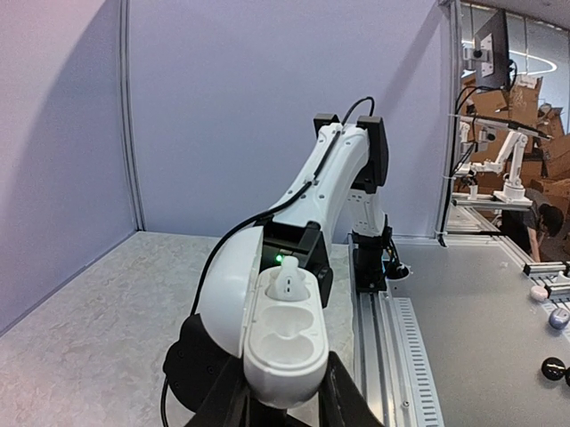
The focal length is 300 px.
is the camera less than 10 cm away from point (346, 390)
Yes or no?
yes

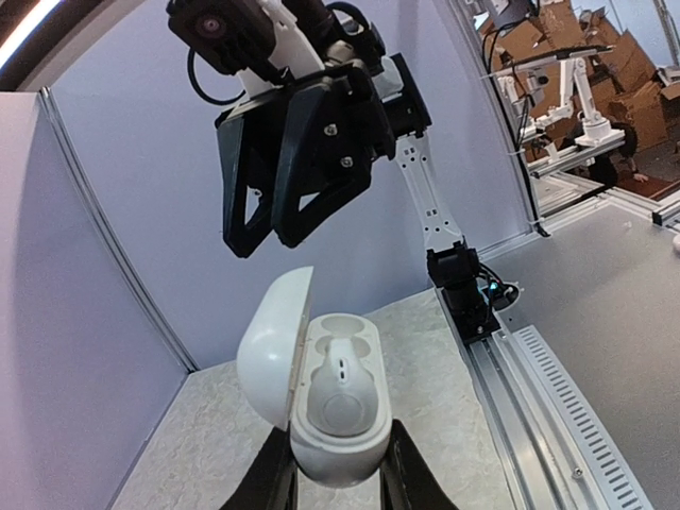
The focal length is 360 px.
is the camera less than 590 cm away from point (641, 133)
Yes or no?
yes

